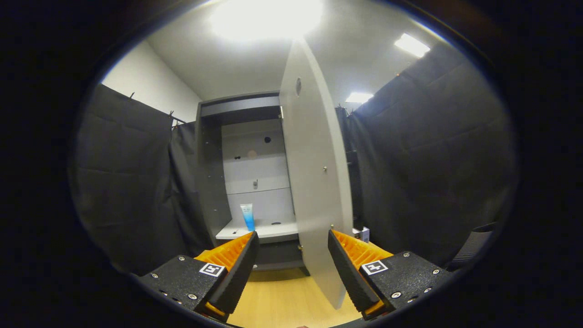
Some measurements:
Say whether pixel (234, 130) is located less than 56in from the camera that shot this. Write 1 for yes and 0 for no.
1

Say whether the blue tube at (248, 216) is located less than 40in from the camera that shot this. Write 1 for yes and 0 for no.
1

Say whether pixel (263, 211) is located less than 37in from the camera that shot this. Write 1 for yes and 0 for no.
1

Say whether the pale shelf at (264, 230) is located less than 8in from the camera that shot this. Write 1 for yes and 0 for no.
0

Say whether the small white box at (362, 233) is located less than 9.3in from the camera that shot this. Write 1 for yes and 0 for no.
0

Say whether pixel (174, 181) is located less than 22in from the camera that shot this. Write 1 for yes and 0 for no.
0

